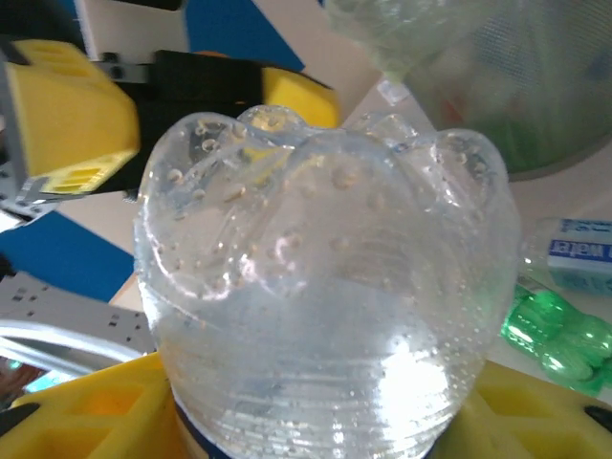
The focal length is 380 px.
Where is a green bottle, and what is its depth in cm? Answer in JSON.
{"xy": [568, 339], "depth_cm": 28.7}
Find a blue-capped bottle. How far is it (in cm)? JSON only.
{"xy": [566, 252], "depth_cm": 32.3}
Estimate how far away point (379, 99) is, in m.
0.790
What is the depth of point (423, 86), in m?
0.409
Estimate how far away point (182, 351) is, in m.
0.069
